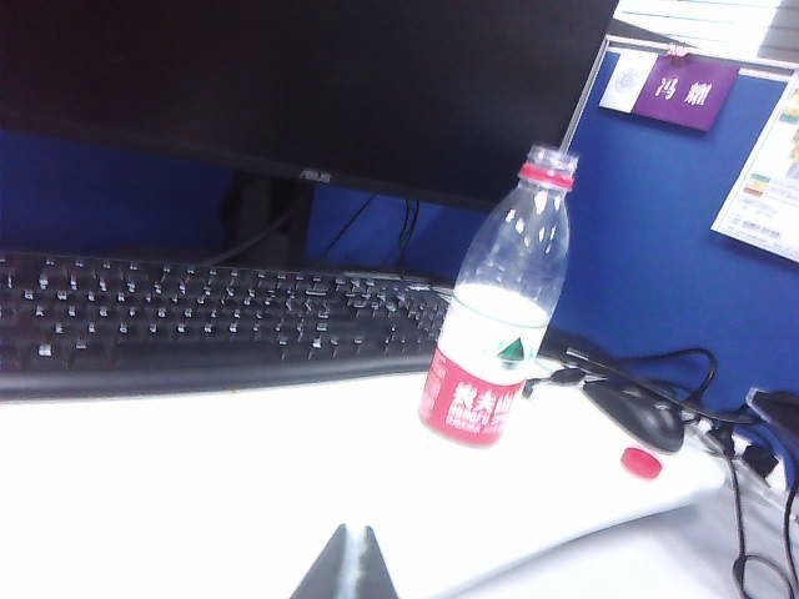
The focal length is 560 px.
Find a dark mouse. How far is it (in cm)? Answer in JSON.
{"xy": [651, 418], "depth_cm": 51.9}
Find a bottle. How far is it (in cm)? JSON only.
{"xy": [512, 275], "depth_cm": 32.7}
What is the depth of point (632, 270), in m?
0.82
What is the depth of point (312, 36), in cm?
44.5
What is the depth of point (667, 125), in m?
0.77
